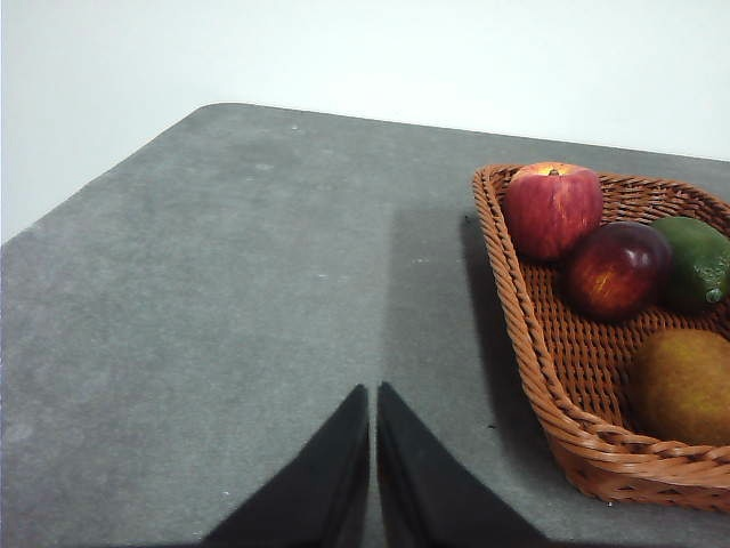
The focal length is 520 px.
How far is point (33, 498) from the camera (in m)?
0.214
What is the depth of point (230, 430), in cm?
25.2
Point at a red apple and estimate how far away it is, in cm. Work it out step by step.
Location: (553, 200)
Endpoints: (553, 162), (553, 259)
Span in the image = 259 - 162 = 97 px
True span: about 7.2 cm
Depth = focal length * true span / span in the image = 520 * 7.2 / 97 = 38.6 cm
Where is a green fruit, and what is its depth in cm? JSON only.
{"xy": [698, 284], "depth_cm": 33.0}
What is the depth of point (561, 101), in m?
0.681
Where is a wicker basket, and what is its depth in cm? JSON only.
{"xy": [574, 359], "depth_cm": 30.6}
